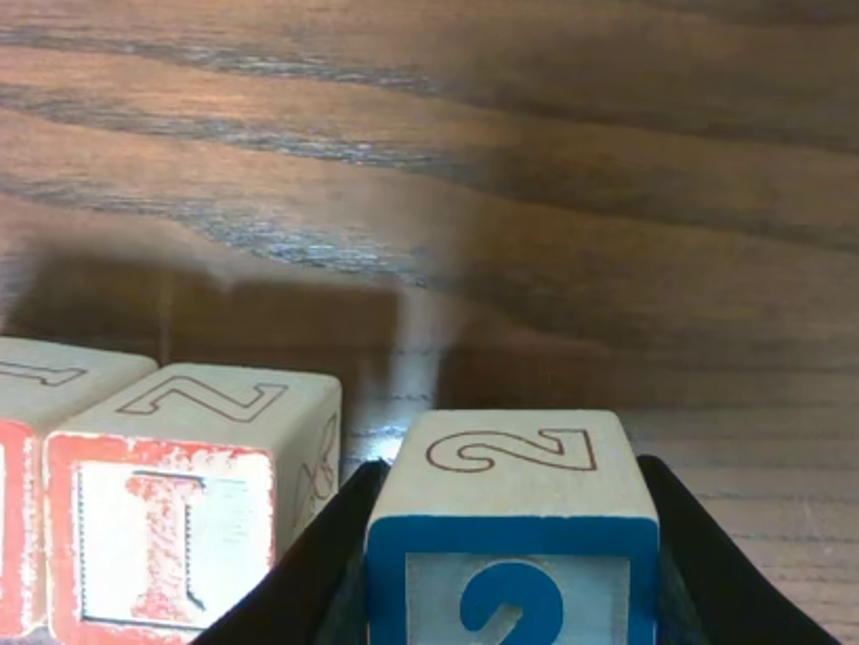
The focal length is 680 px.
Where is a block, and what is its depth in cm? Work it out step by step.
Position in the image: (513, 532)
Edges: (368, 528), (658, 528)
Size in pixels = 658 - 368 = 290 px
Actual size ≈ 3.0 cm
Depth = focal length * actual size / size in pixels = 680 * 3.0 / 290 = 7.0 cm
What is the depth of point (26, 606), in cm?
8.8
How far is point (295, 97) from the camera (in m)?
0.11
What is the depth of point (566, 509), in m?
0.07
